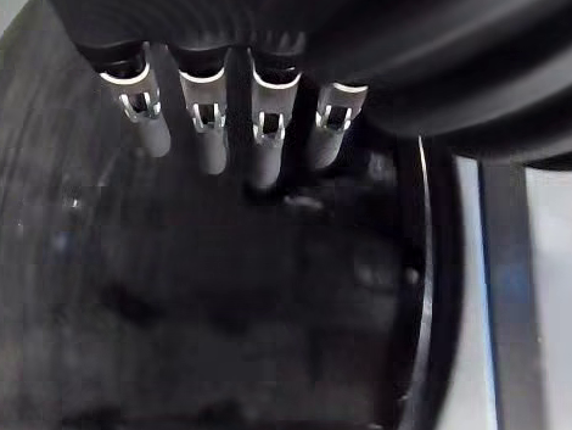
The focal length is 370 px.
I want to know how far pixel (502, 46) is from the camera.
Estimated at 60 mm.
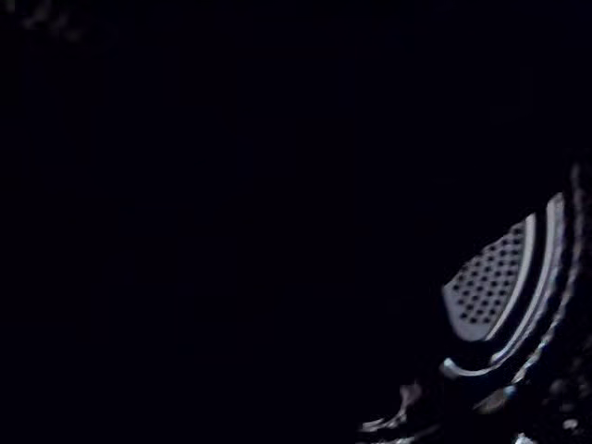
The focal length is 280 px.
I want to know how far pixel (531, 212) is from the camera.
Estimated at 90 mm.
